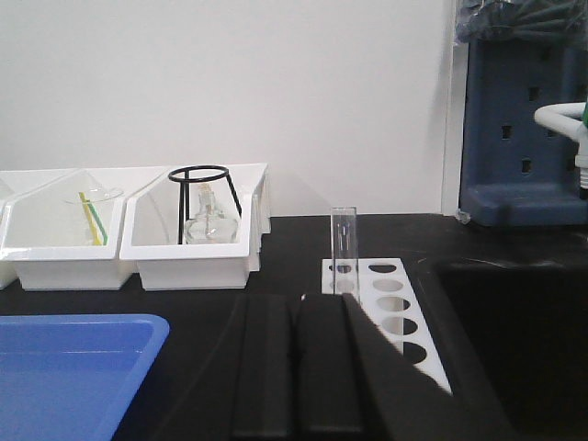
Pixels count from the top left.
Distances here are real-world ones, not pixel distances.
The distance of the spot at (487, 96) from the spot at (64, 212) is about sixty-five centimetres.
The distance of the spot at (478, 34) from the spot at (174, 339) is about fifty-four centimetres.
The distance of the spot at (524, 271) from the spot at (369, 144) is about thirty-one centimetres.
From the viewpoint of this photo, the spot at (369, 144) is seventy-six centimetres away.
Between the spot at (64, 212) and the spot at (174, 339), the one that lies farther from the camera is the spot at (64, 212).
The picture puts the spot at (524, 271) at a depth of fifty-nine centimetres.
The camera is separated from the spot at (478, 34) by sixty-one centimetres.
